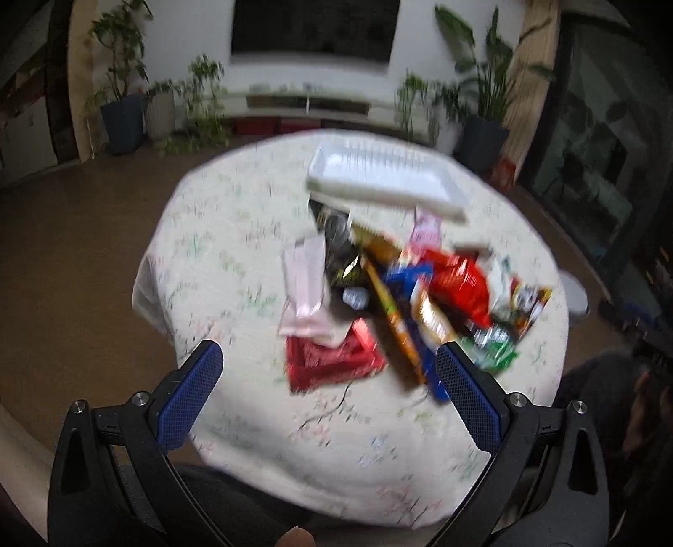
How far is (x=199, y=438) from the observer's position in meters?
0.148

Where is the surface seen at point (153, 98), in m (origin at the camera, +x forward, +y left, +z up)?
(1.398, 1.425, 1.399)

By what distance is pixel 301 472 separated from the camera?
137mm

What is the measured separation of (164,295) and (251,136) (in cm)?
217.7

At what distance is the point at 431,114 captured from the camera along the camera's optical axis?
1.899 m

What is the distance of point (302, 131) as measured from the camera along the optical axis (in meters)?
2.047

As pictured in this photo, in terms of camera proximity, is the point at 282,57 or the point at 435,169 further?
the point at 282,57

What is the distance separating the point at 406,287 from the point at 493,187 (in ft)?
8.223

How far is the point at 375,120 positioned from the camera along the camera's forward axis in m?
1.936

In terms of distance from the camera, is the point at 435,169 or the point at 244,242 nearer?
the point at 244,242

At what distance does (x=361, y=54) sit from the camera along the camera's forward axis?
170.9 centimetres

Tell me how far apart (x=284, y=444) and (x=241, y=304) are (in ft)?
0.427

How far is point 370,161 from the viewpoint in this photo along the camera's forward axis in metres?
0.507

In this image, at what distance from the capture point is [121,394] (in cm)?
57.5

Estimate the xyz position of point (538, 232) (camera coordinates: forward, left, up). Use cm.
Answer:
(160.0, -172.2, 31.0)

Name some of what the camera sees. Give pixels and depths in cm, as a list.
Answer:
- dark red packet (332, 361): 18.2 cm
- pale pink packet (304, 290): 24.5 cm

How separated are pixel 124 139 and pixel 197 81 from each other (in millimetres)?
845

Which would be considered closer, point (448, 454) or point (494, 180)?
point (448, 454)
